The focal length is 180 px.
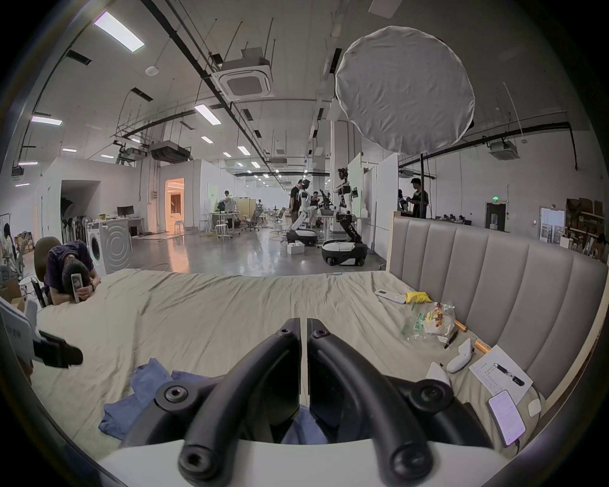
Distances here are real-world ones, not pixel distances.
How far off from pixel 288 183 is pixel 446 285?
6.996 m

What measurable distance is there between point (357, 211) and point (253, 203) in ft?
14.570

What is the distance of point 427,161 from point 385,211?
22.886 ft

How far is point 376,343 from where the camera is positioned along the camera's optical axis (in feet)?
1.497

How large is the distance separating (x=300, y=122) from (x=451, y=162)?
6605mm

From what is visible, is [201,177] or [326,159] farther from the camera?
[326,159]

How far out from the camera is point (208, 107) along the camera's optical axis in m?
3.119

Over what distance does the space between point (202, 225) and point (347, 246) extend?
594.3 centimetres

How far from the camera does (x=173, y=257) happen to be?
312.2cm

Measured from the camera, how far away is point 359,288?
0.850 meters

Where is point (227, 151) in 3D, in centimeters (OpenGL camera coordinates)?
(-338.9, 404.2, -677.4)

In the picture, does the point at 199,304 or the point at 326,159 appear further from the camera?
the point at 326,159

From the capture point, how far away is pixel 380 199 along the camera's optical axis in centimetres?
303.8

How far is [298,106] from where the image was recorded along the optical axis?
543.9 cm

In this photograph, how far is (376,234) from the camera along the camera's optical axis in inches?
131.42

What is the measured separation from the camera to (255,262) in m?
3.048

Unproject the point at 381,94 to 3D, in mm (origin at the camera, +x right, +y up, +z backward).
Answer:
(444, 862, -737)

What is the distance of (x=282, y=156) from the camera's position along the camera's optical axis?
7.255 metres

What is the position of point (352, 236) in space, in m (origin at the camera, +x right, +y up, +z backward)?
(0.758, 0.120, -2.802)

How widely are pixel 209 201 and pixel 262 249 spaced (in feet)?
14.622

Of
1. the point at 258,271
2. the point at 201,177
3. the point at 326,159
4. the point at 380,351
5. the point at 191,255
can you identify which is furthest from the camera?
the point at 326,159

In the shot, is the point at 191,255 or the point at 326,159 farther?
the point at 326,159

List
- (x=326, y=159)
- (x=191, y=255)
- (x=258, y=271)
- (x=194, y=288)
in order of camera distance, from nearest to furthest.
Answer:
(x=194, y=288)
(x=258, y=271)
(x=191, y=255)
(x=326, y=159)
